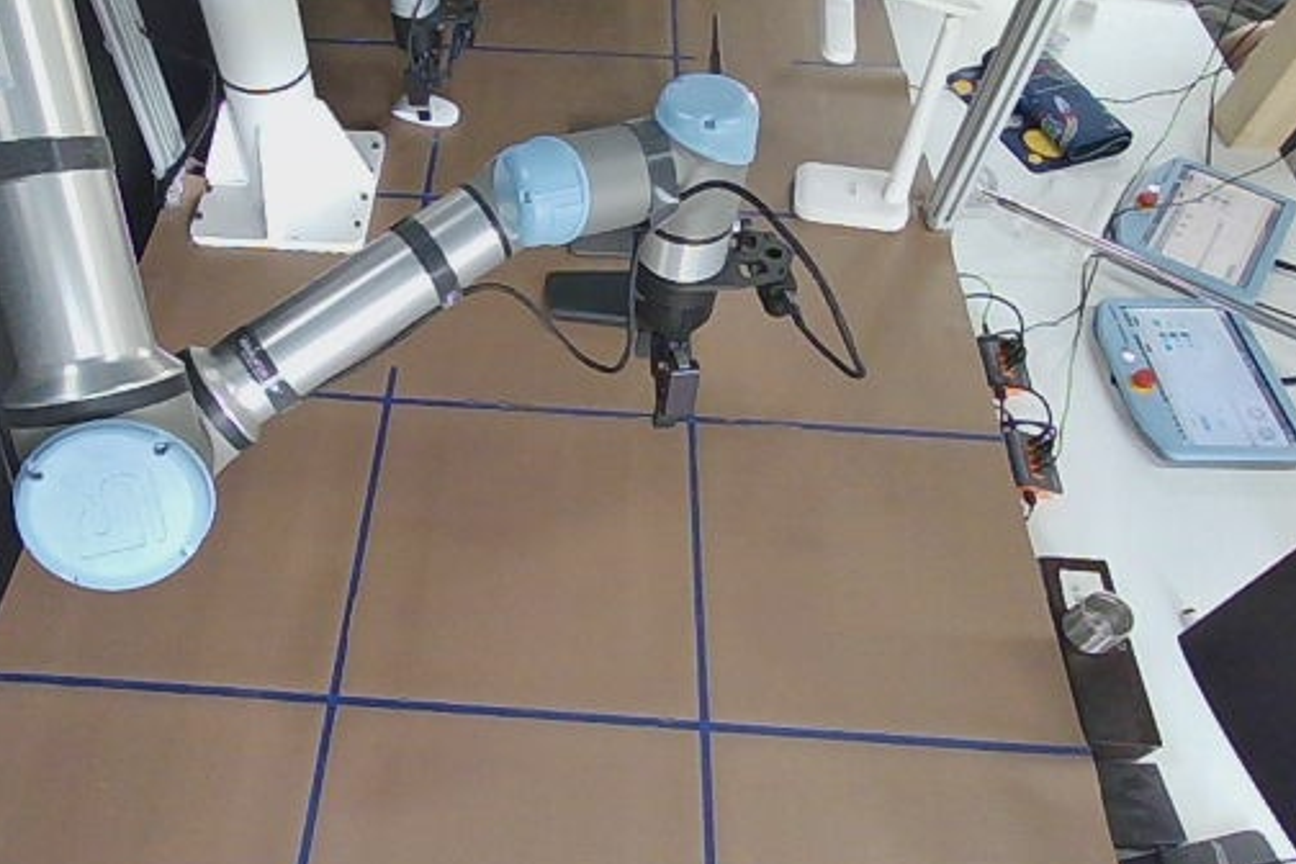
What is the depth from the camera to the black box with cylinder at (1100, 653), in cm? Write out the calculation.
True span ≈ 22.2 cm
Opposite edges: (1079, 559), (1120, 747)
Apparent span = √((1120 - 1079)² + (747 - 559)²) = 192 px
Focal length ≈ 950 px
Depth = focal length · true span / apparent span = 950 · 22.2 / 192 = 109.8 cm
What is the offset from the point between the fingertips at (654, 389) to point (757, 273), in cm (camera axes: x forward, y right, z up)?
-13.0, 6.8, 9.2
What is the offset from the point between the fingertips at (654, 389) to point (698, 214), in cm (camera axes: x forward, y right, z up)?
-21.3, 0.2, 12.3
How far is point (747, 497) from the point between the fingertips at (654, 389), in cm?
30.3
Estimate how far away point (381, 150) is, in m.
1.535
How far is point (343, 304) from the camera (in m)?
0.770
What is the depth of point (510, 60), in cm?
169.4
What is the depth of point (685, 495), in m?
1.168
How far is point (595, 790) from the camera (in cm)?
96.9
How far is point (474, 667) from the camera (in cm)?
104.5
